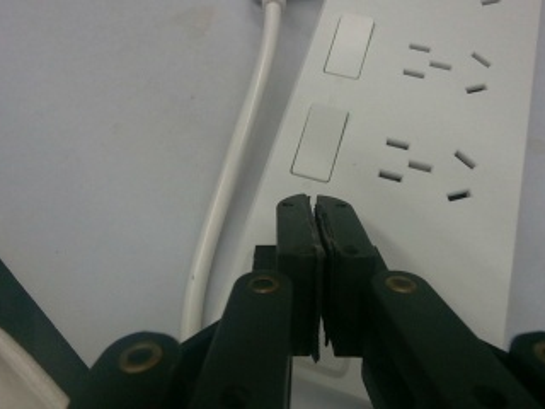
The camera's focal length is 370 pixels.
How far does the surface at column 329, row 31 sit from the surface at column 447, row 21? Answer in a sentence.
The Euclidean distance from the surface at column 447, row 21 to the surface at column 329, row 31 measures 4.7 cm.

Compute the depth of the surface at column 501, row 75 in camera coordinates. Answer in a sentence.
The estimated depth of the surface at column 501, row 75 from the camera is 13.7 cm.

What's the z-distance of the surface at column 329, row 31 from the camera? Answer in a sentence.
From the viewpoint of this photo, the surface at column 329, row 31 is 14.9 cm away.

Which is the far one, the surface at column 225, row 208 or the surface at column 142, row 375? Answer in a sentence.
Comparing the surface at column 225, row 208 with the surface at column 142, row 375, the object at greater depth is the surface at column 225, row 208.

